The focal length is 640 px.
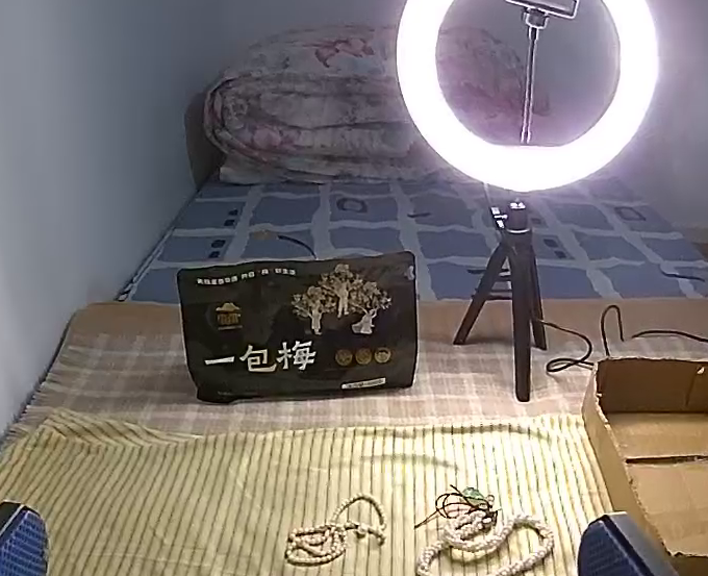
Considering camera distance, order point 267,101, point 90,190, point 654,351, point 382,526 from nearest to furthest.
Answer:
point 382,526
point 654,351
point 90,190
point 267,101

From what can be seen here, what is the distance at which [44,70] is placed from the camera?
688 millimetres

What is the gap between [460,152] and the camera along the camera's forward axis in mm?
600

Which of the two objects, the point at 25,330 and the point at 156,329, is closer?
the point at 25,330

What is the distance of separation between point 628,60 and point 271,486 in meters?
0.520

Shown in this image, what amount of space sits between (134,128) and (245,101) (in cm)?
35.0

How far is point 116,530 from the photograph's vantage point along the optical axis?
0.474 metres

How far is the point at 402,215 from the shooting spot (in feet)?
3.963

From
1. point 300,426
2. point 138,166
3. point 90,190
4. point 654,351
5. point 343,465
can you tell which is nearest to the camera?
point 343,465

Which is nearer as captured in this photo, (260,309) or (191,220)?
(260,309)

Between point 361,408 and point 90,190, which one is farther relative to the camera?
point 90,190

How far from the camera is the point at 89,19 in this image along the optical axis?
801 mm

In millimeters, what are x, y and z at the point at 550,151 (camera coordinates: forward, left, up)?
(607, -195, 136)

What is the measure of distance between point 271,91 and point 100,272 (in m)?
0.609

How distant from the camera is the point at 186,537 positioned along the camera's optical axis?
475mm

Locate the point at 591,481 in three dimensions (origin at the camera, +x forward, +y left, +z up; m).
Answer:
(0.537, -0.219, -0.172)

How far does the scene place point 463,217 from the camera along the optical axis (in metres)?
1.213

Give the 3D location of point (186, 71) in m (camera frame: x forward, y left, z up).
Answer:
(1.310, 0.355, 0.475)

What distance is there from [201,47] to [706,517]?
4.538 ft

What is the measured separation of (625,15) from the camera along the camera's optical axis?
0.535 metres

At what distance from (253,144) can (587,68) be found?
89.6cm

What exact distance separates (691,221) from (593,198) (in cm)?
88.6

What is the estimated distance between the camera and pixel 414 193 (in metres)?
1.335
